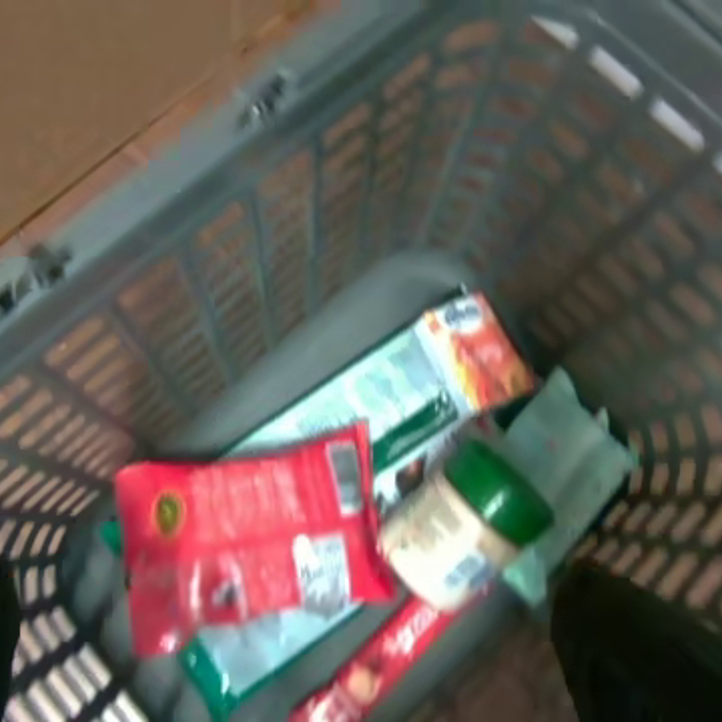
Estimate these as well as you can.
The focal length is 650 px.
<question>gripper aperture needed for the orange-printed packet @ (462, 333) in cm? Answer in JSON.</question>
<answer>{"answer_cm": 4.9}</answer>
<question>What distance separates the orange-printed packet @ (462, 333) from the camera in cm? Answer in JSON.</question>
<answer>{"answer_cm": 43.3}</answer>
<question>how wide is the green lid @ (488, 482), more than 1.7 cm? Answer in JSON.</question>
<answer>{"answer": true}</answer>
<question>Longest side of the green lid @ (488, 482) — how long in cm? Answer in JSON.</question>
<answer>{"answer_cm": 6.4}</answer>
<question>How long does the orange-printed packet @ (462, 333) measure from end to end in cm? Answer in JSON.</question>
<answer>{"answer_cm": 7.5}</answer>
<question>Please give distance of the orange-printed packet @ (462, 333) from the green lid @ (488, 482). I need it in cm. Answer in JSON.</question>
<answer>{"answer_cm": 11.2}</answer>
